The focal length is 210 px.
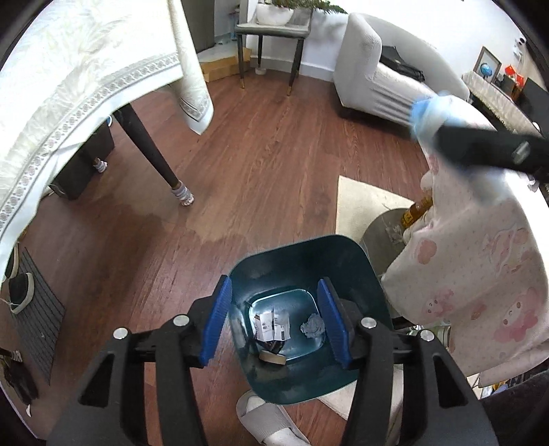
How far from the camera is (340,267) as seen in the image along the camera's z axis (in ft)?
1.270

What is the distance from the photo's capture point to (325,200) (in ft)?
2.354

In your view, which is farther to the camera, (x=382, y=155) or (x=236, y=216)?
(x=382, y=155)

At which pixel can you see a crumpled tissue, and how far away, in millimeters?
(313, 326), 478 millimeters

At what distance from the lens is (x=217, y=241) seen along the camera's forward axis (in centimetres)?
61.0

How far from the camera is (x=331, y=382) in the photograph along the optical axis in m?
0.248

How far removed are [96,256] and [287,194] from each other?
71.4 centimetres

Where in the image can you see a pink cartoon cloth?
(480, 274)

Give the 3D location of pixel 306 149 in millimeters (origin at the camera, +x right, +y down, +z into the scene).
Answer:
(142, -331, 846)

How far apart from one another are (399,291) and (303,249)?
165mm

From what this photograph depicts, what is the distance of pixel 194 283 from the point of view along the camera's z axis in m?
0.542

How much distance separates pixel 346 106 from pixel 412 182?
51.3cm

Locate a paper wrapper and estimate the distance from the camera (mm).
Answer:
(273,323), 482 mm

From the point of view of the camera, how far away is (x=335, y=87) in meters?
1.250

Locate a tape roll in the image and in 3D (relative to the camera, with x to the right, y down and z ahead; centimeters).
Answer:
[272, 358], at (-0.1, 31.3, 43.6)

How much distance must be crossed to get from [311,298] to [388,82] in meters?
0.999

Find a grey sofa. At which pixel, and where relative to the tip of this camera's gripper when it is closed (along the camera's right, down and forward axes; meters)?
[377,69], offset (0.492, -0.774, 0.555)

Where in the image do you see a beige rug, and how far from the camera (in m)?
[360,202], 0.726 m

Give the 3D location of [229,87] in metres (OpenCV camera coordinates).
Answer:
(-0.276, -0.885, 1.110)

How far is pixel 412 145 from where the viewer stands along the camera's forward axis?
0.997m

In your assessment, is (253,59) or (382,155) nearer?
(382,155)

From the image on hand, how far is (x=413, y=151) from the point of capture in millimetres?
967

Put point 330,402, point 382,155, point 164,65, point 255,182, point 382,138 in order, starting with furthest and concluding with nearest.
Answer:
1. point 382,138
2. point 382,155
3. point 255,182
4. point 330,402
5. point 164,65
